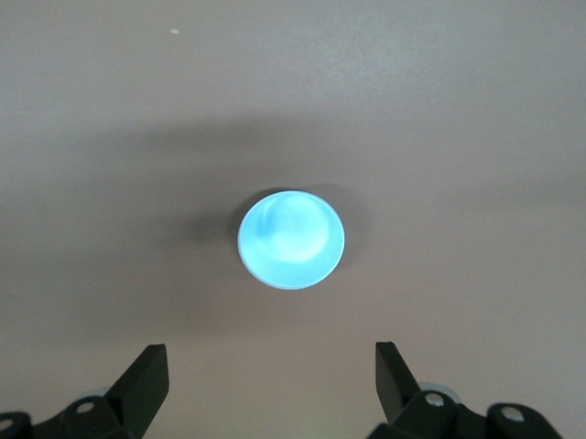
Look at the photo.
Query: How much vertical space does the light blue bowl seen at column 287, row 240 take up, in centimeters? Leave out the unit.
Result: 3.4
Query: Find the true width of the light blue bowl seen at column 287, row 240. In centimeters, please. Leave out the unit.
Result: 12.6
